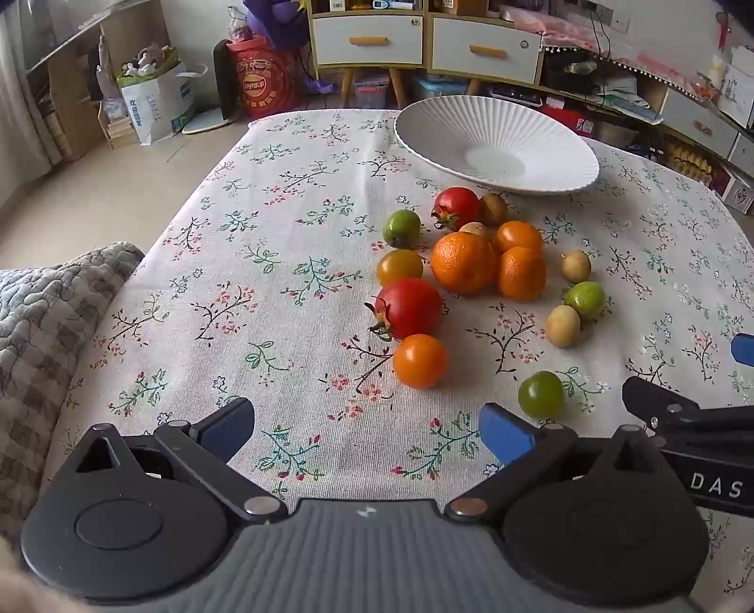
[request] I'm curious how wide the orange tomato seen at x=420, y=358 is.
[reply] Around 2.9 centimetres.
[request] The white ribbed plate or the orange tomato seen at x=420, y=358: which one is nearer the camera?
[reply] The orange tomato.
